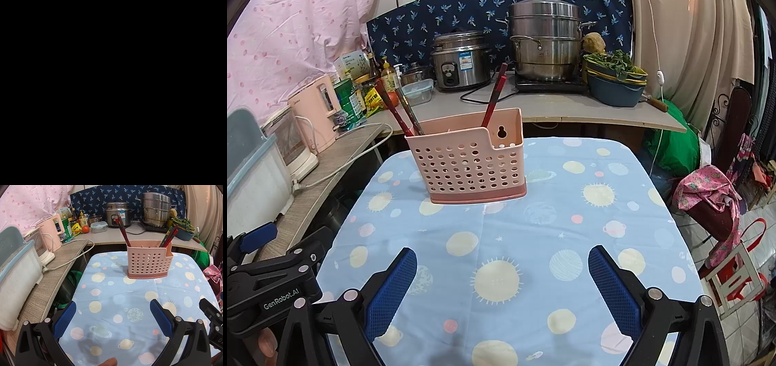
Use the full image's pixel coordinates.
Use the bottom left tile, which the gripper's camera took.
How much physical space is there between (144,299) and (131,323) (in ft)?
0.320

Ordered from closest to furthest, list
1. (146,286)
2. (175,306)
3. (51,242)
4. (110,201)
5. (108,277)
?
(175,306) < (146,286) < (108,277) < (51,242) < (110,201)

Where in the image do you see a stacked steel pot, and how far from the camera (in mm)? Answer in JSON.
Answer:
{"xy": [155, 209], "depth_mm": 514}

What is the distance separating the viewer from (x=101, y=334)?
22.9 centimetres

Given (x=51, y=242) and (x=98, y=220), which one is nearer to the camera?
(x=51, y=242)

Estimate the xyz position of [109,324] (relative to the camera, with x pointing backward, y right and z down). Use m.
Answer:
(-0.251, -0.005, 0.151)

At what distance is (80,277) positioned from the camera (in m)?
0.672

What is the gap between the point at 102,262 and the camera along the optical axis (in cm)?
48.3

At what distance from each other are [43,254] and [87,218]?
28.67 inches

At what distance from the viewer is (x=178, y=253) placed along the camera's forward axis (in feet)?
1.532

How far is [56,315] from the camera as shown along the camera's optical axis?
0.069m

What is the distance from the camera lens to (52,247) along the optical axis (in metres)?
0.499

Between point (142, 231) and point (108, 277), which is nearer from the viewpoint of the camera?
point (108, 277)

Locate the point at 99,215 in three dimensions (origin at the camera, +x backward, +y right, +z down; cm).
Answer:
(-86.9, -13.9, -68.4)

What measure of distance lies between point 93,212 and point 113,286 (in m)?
1.044

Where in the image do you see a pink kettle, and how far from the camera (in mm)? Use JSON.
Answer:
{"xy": [53, 233], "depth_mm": 465}

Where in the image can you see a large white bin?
[13, 278]

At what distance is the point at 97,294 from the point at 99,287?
0.035m

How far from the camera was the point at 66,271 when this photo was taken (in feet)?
1.194

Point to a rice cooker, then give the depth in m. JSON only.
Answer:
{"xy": [117, 214], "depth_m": 0.666}

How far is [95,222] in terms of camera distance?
858 millimetres
